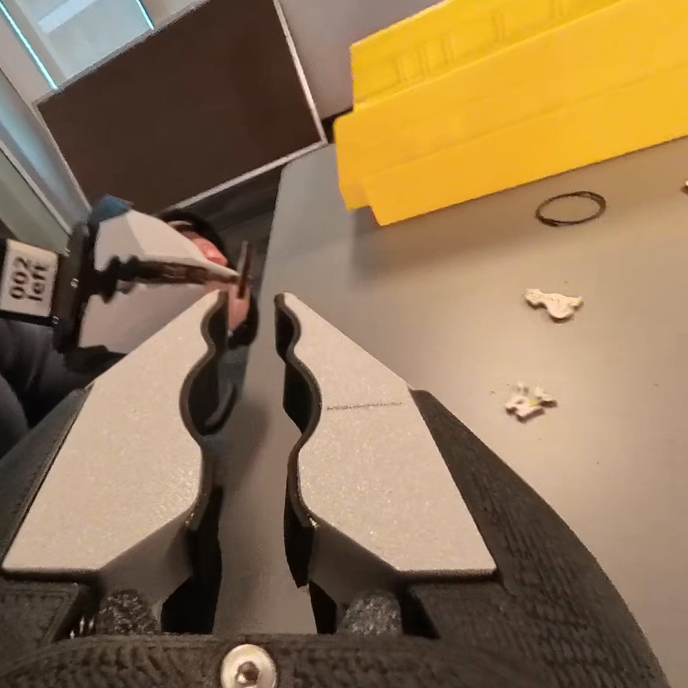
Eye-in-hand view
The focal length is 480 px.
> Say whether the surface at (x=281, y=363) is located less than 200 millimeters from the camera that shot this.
no
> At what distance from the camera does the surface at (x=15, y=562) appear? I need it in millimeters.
58 millimeters
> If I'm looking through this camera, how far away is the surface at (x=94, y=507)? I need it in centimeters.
6.7 centimeters
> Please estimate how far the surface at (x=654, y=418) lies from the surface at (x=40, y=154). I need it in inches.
131.3 inches
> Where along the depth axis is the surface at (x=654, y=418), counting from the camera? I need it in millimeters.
238 millimeters
